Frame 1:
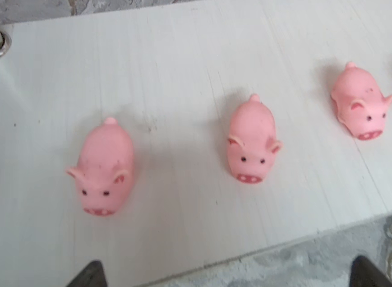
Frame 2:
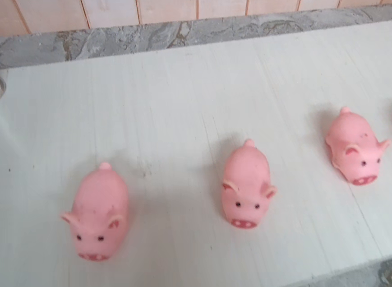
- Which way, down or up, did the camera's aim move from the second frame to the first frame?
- down
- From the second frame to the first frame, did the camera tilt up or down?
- down
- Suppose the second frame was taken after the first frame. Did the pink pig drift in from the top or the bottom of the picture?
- the top
